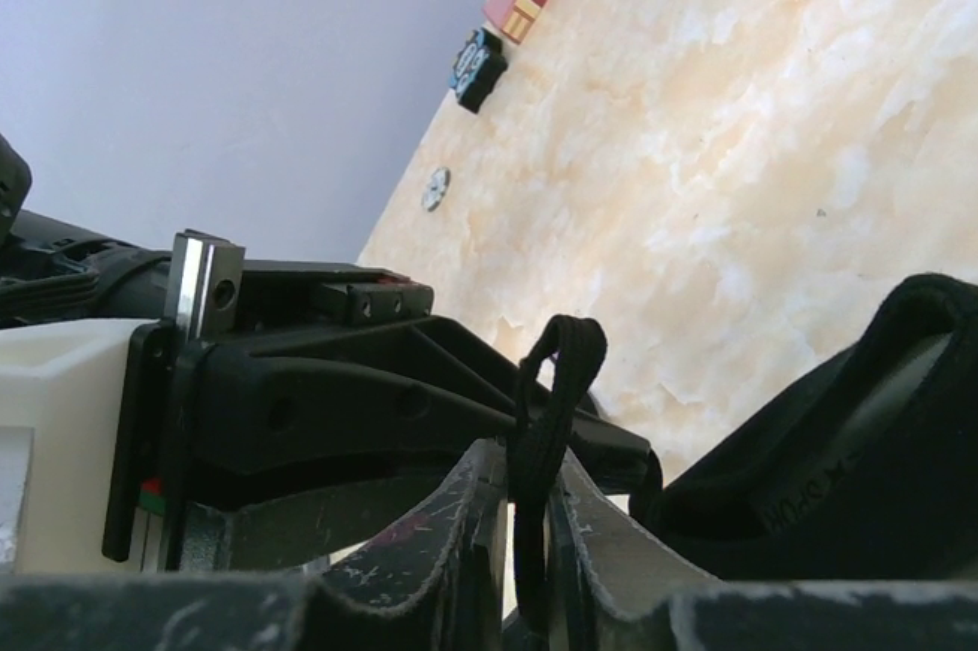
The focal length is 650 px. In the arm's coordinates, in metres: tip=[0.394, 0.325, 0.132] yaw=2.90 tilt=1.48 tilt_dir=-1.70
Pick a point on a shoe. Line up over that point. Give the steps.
Shoe: at (922, 469)
Spot straight below the gripper: (520, 451)
Offset right in the image: about 0.060 m
Offset up in the image: about -0.005 m
Image right, in the arm's axes = (cos(yaw), sin(yaw)) = (cos(2.90), sin(2.90)) = (-0.971, 0.239)
Image up, in the arm's axes = (-sin(yaw), cos(yaw)) = (-0.239, -0.971)
Move = offset right * image right + offset up * image up = 0.060 * (-0.971, 0.239) + (-0.005) * (-0.239, -0.971) = (-0.057, 0.019) m
Goal = tip + move = (0.394, 0.325) + (-0.057, 0.019) = (0.337, 0.344) m
Distance to move = sqrt((-0.057)^2 + 0.019^2) = 0.060 m
Lined up already (within 0.02 m)? 0.060 >= 0.02, so no
